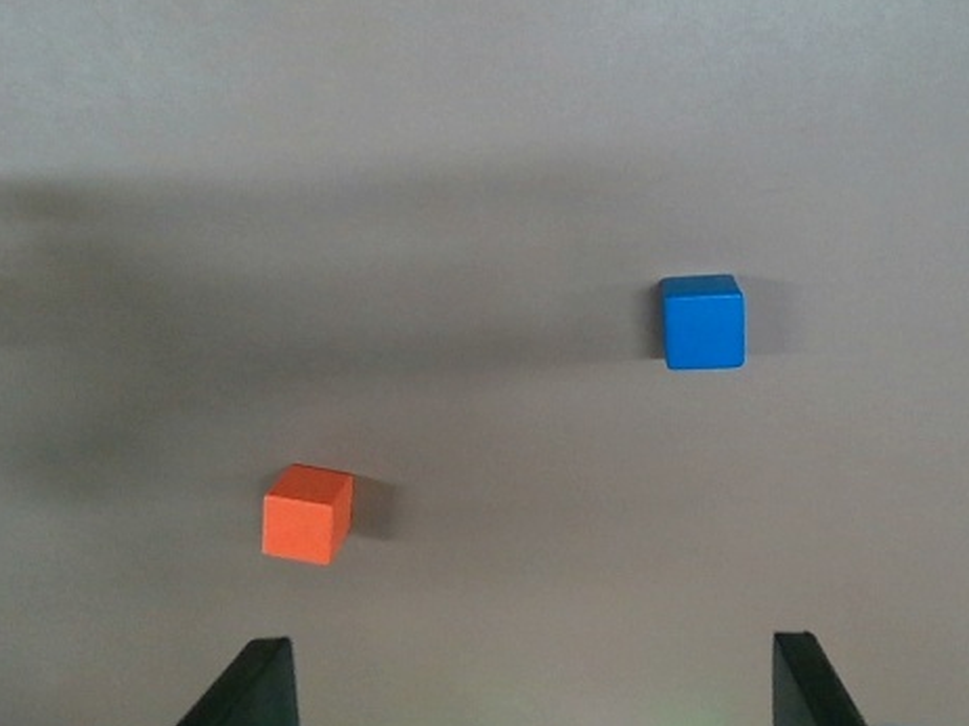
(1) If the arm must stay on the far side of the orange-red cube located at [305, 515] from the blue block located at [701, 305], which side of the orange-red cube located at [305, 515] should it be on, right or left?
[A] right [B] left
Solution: B
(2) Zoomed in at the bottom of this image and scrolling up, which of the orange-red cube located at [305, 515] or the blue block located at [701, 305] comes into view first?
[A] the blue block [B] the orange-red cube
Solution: B
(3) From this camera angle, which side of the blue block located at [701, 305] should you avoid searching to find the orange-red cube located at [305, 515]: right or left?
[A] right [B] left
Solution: A
